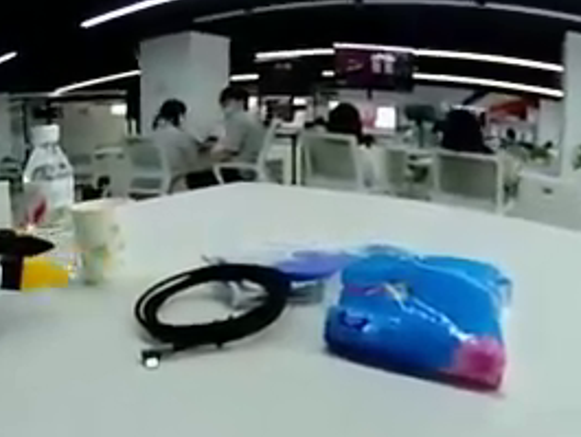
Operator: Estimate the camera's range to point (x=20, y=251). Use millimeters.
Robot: 405 mm
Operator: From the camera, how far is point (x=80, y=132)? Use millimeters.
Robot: 4838 mm
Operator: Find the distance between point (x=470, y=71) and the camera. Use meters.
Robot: 5.026 m
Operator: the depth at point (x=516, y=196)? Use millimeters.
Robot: 2844 mm
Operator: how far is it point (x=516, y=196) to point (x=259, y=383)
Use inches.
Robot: 117.5 in
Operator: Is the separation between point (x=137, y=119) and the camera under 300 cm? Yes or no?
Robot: no
